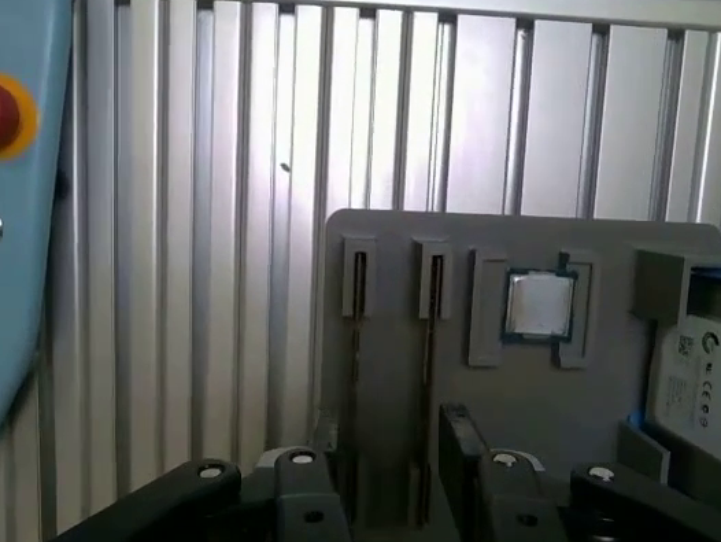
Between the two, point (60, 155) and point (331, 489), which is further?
point (60, 155)

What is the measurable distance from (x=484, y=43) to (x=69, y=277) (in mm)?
241

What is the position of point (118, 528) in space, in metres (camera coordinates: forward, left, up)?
(0.086, 0.039, -0.042)

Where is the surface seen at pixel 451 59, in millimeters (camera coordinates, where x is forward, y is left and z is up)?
(272, -46, 106)

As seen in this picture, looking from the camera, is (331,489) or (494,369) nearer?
(331,489)

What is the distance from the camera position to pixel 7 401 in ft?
0.820

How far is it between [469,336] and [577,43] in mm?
158

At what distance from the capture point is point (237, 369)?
28.3 cm

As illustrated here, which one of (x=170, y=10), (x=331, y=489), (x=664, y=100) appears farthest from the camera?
(x=664, y=100)

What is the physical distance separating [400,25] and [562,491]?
0.229 metres

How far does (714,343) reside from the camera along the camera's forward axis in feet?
0.782

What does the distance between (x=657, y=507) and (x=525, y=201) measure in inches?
7.91

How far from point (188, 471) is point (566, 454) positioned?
0.241 meters

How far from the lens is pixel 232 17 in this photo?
262mm

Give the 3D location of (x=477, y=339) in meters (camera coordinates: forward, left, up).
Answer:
(0.271, -0.058, -0.034)

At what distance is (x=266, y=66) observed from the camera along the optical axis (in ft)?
0.874

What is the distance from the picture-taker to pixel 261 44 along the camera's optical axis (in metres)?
0.265

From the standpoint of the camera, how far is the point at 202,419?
284mm

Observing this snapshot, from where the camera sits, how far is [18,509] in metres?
0.285

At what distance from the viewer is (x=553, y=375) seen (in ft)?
0.931

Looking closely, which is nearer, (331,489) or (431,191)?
(331,489)

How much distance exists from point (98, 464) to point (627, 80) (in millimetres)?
341

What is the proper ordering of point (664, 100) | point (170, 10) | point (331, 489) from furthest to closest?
point (664, 100) → point (170, 10) → point (331, 489)
